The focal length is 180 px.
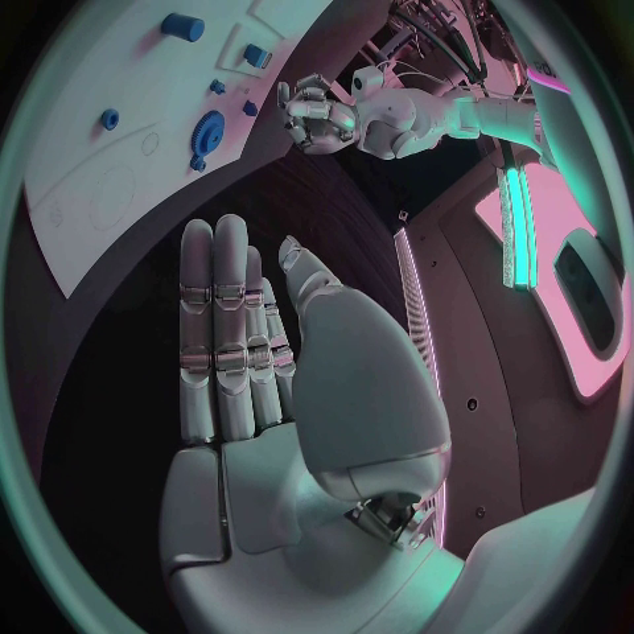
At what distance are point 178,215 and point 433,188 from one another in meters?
3.248

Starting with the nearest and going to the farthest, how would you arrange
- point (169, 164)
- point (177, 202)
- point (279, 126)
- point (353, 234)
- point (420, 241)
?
point (169, 164), point (177, 202), point (279, 126), point (353, 234), point (420, 241)

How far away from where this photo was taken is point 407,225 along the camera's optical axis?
100.72 inches

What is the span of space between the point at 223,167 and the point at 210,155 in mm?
92

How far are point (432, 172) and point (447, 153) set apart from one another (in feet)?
1.129

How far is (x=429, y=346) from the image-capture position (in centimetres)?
137.1

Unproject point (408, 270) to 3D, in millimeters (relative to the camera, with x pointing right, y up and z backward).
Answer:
(1241, 477, -2059)

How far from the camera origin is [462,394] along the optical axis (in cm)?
98.5

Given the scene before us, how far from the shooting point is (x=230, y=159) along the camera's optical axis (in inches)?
11.90

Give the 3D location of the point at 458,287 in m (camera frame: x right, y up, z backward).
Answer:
(1.431, 0.229, -1.379)

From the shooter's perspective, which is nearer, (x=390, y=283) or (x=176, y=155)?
(x=176, y=155)

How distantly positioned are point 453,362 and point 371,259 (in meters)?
1.036

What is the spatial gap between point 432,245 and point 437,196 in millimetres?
1001

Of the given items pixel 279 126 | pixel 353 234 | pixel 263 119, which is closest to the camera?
pixel 263 119

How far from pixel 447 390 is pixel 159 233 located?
1676 mm

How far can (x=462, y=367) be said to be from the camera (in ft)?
3.509

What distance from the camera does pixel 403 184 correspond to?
2.286m

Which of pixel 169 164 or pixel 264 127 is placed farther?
pixel 264 127

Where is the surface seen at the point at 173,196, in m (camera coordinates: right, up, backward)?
(-0.233, 0.163, -0.221)

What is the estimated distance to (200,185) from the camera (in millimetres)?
279

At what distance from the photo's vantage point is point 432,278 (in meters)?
1.703

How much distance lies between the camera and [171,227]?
0.871 feet

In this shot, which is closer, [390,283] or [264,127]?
[264,127]
